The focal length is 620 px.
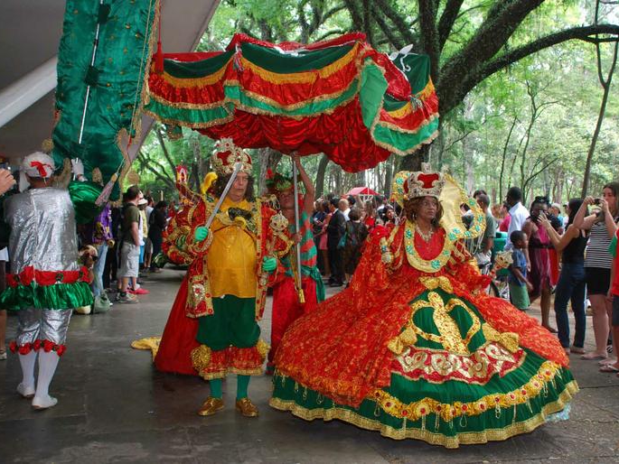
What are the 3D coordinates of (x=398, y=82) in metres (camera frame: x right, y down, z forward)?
(0.77, -1.28, 5.28)

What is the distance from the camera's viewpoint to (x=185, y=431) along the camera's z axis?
460cm

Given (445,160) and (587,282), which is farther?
(445,160)

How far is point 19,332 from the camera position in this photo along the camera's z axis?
16.9 feet

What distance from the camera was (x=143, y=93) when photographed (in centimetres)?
463

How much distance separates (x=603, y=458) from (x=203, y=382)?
3.50m

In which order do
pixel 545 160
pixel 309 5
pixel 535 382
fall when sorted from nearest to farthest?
1. pixel 535 382
2. pixel 309 5
3. pixel 545 160

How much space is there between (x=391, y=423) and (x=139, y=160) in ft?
86.9

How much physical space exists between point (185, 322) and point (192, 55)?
2.62 metres

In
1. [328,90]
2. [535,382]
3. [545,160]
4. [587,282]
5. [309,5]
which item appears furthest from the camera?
[545,160]

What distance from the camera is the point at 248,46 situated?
522 cm

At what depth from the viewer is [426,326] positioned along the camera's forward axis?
457 centimetres

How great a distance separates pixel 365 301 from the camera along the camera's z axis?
197 inches

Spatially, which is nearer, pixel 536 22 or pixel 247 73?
pixel 247 73

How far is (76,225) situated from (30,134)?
5.62 m

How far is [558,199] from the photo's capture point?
41813 mm

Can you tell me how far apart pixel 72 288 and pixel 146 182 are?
35399 millimetres

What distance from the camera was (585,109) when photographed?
1286 inches

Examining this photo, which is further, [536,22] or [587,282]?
[536,22]

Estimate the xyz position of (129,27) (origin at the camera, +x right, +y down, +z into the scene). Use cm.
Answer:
(-125, -143, 435)

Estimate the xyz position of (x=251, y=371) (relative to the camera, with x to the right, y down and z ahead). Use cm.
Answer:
(-46, 112, 498)

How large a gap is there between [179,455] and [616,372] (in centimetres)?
475

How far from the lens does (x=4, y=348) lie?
22.0 ft
